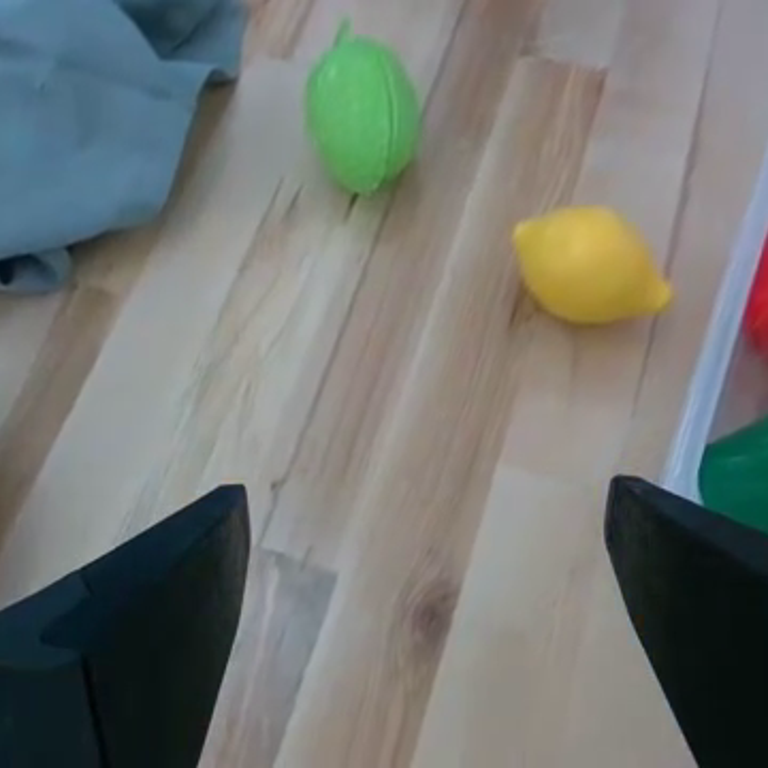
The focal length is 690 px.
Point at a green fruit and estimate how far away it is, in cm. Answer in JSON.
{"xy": [361, 92], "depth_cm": 28.2}
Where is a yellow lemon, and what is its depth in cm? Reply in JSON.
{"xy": [594, 280], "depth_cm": 24.9}
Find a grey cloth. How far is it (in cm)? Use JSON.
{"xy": [5, 107], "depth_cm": 29.1}
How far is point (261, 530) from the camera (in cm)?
26.2
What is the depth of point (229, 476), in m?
0.271
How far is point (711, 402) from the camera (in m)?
0.199
